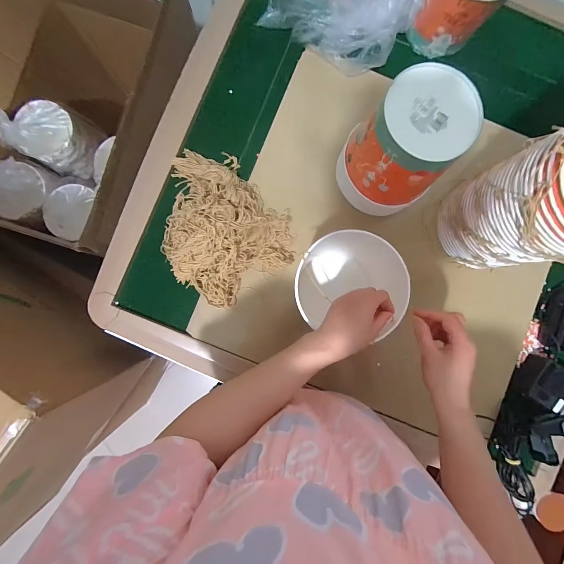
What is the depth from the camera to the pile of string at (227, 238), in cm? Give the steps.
Opposite edges: (225, 153), (225, 308)
Actual size across the view ~ 27.9 cm
Size in the image = 308 - 153 = 155 px
Focal length ~ 300 px
Depth = focal length * actual size / size in the image = 300 * 27.9 / 155 = 54.0 cm
